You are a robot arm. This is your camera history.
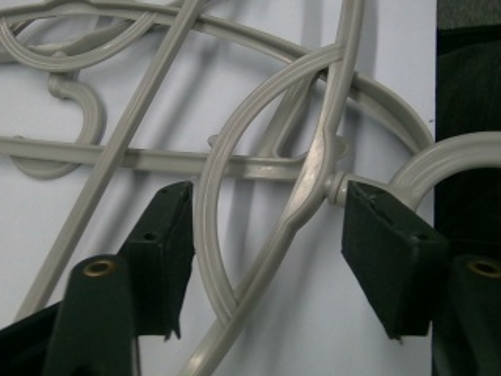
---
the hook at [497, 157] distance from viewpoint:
0.126m
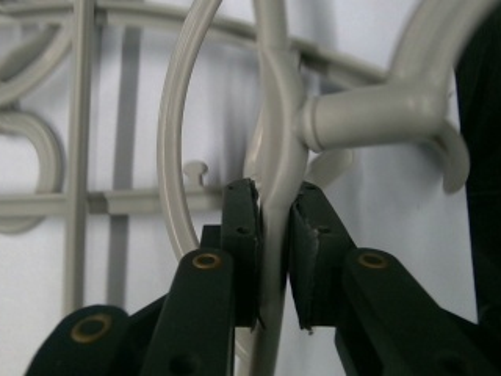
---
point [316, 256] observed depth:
0.076m
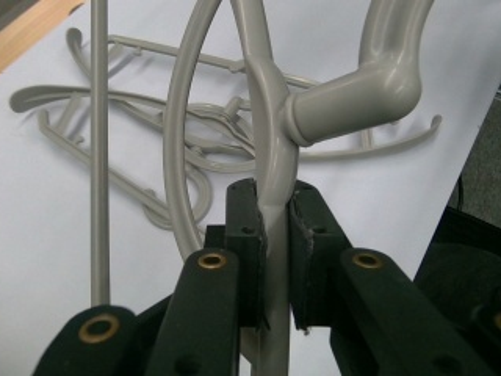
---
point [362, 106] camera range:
0.076m
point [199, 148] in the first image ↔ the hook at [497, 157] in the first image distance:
0.129m
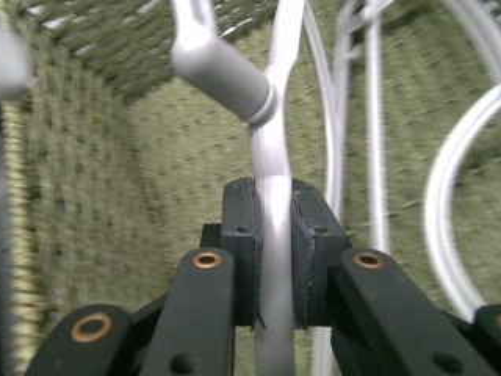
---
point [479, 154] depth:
0.194m
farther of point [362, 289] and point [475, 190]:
Point [475, 190]
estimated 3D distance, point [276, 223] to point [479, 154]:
0.161m
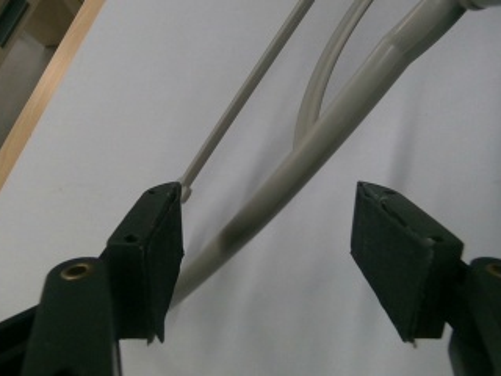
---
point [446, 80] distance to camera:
0.205m
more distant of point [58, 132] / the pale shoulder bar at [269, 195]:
Point [58, 132]
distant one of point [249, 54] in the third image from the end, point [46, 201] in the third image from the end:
Point [46, 201] in the third image from the end
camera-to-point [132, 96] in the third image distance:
0.341m
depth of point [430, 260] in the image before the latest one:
0.183m
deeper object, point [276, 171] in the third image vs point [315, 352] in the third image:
Point [315, 352] in the third image
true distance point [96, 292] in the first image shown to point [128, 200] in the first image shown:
0.126m
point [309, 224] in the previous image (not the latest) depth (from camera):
0.081m
